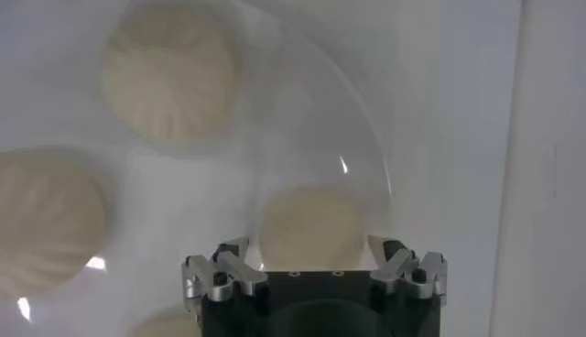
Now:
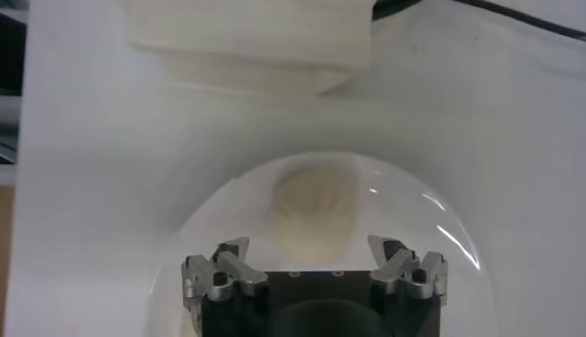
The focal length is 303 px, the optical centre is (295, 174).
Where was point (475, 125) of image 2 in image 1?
[401, 15]
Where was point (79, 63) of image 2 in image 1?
out of view
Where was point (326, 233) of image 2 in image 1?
[194, 113]
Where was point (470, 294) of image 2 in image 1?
[371, 212]
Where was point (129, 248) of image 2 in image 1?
out of view
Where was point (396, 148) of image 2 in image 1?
[303, 21]
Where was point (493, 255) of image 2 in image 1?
[402, 172]
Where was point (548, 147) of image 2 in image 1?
[472, 61]
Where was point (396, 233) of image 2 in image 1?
[291, 126]
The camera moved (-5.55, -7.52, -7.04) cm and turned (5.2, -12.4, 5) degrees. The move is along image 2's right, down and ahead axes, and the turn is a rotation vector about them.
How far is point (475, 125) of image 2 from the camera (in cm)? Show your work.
Match in image 1: (401, 15)
Lens distortion: small
Corrected for the turn = (401, 15) rotated by (-5.2, 12.4, -5) degrees = (460, 23)
Shift in y = 23 − 125 = -102 px
Pixels from centre = 23 − 174 = -151 px
Depth = (focal length × move down − pixels from centre × move ahead) ÷ shift = (303 × (-7.52) − (-151) × (-7.04)) ÷ (-102) = (-2278.56 − 1063.04) ÷ (-102) = -3341.6 ÷ (-102) = 32.8 cm
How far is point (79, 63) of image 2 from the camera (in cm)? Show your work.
Match in image 1: out of view, so can't triangulate
Depth ≈ 28.3 cm
